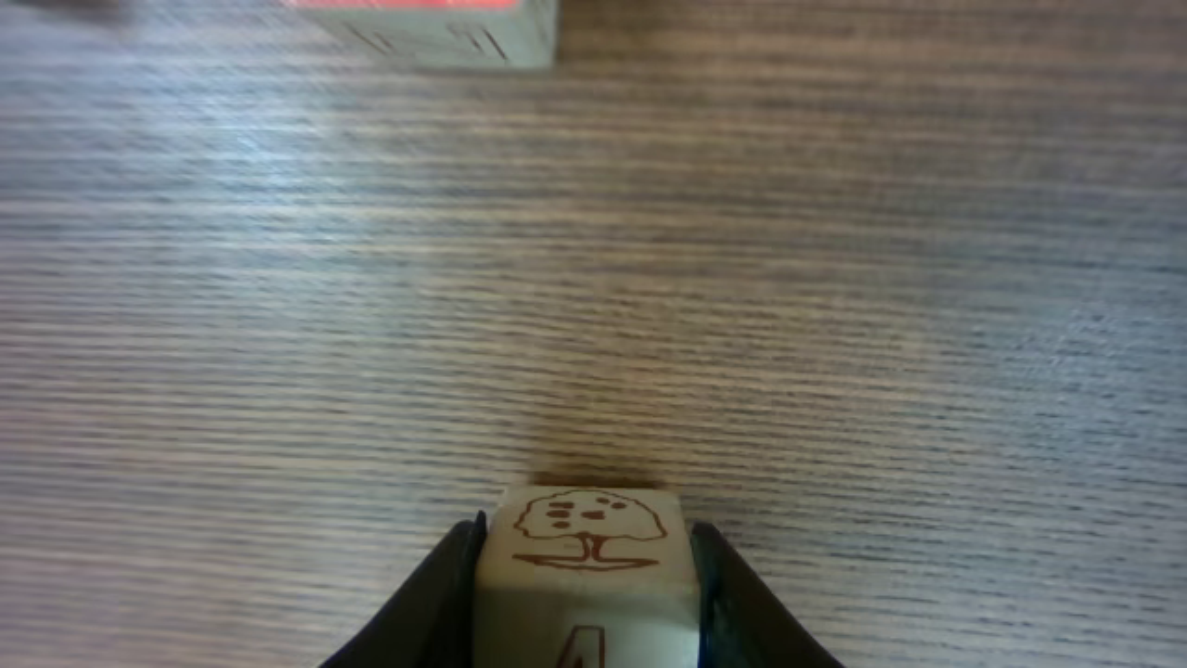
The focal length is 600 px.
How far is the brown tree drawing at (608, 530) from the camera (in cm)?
9.3
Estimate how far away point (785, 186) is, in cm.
9.9
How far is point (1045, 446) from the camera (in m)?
0.104
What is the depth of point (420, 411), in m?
0.111
